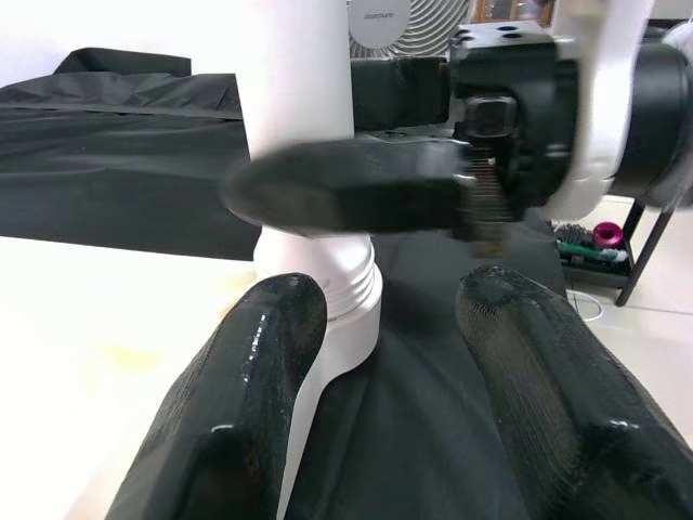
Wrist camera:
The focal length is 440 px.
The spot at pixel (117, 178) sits 337 millimeters from the camera.
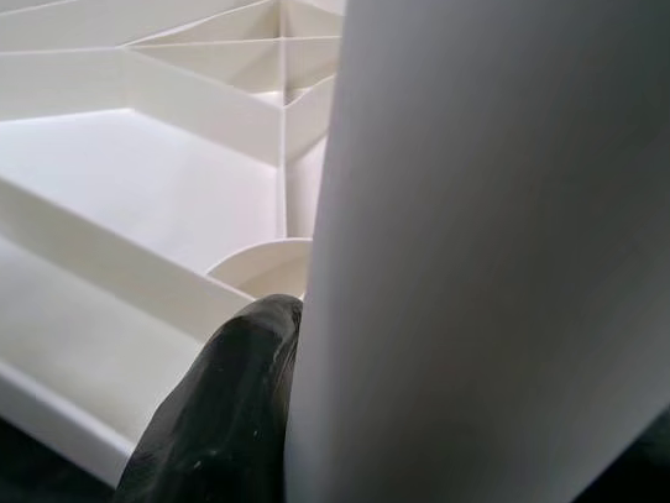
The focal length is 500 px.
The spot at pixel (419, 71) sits 50 millimeters from the camera.
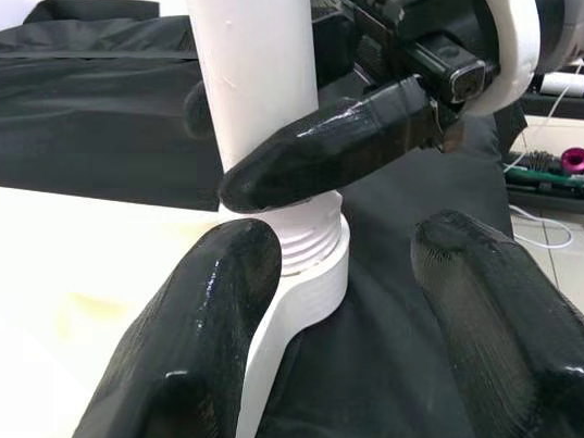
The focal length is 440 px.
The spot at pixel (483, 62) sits 133 millimeters from the camera.
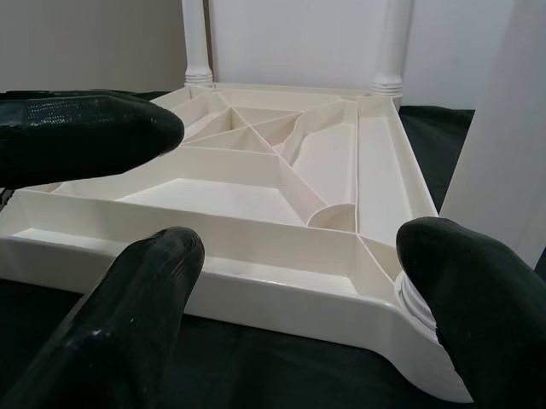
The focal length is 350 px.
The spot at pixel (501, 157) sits 106 millimeters from the camera.
